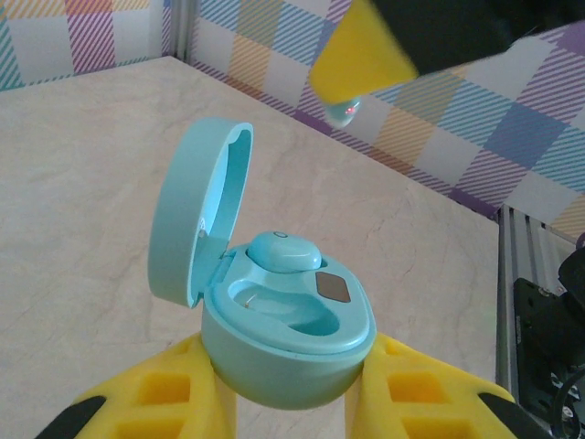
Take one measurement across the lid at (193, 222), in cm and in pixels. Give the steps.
Physical size ~ 4.1 cm
Edges: (172, 301), (222, 118)
Size in pixels = sqrt((222 - 172)**2 + (301 - 118)**2) = 190 px
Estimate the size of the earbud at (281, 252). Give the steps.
Physical size ~ 2.0 cm
Edges: (249, 245), (321, 262)
Size in pixels = sqrt((321 - 249)**2 + (262 - 245)**2) = 74 px
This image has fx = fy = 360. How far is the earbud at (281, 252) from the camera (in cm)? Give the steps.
Depth = focal length * physical size / size in pixels = 360 * 2.0 / 74 = 9.7 cm
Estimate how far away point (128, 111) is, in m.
0.539
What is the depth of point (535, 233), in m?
0.606
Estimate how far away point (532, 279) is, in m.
0.505
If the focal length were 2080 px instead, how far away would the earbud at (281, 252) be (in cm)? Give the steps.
Depth = focal length * physical size / size in pixels = 2080 * 2.0 / 74 = 56.2 cm
